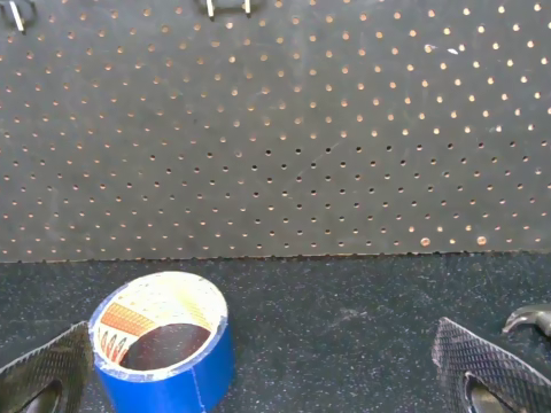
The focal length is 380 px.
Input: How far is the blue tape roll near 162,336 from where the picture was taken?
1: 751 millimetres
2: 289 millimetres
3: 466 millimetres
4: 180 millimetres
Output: 2: 289 millimetres
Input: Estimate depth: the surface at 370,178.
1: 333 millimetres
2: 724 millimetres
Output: 1: 333 millimetres
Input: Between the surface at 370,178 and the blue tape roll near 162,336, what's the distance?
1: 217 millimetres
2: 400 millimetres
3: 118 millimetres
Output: 1: 217 millimetres
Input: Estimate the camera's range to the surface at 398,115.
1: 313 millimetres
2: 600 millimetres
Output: 1: 313 millimetres
